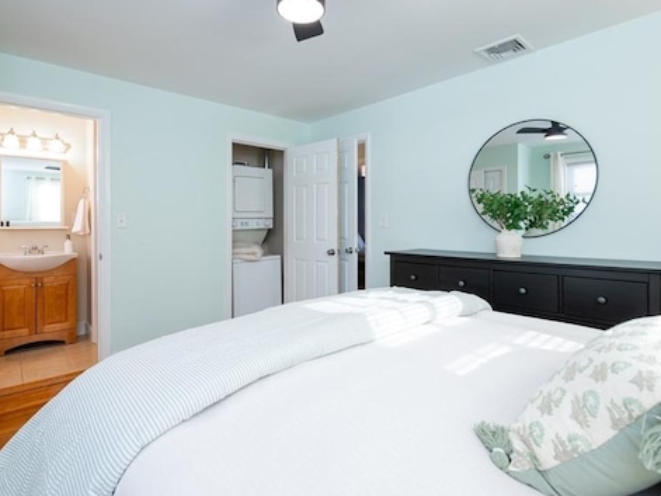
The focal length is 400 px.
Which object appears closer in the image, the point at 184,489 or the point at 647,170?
the point at 184,489

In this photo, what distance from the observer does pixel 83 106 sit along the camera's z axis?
9.27 feet

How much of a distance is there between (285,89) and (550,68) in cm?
191

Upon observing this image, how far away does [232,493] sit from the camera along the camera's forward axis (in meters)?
0.65

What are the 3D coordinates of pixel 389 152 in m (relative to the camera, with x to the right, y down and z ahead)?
(0.51, -0.85, 3.50)

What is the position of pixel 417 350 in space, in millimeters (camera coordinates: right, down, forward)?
(272, 322, 1277)

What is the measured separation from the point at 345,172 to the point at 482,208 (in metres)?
1.38

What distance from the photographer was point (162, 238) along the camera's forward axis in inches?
129

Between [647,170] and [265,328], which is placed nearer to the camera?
[265,328]

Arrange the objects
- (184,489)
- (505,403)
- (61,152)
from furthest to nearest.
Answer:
(61,152), (505,403), (184,489)

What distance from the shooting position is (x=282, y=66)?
9.10 feet

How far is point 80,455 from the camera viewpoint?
842mm

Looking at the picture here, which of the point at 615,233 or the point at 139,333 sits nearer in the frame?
the point at 615,233

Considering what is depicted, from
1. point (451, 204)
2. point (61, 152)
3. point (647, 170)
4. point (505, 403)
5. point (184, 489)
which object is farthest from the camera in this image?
point (61, 152)

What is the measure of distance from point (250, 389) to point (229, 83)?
2740 millimetres

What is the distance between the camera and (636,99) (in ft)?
7.51

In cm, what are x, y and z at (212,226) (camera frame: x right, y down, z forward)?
(-109, -20, 358)

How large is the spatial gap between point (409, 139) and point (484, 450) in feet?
9.61

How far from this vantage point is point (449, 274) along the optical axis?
8.70 feet

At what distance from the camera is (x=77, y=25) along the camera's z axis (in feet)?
7.14

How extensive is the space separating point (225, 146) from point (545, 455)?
3488 millimetres

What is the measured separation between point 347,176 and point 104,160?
6.84 feet

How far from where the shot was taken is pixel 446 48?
2.55 metres
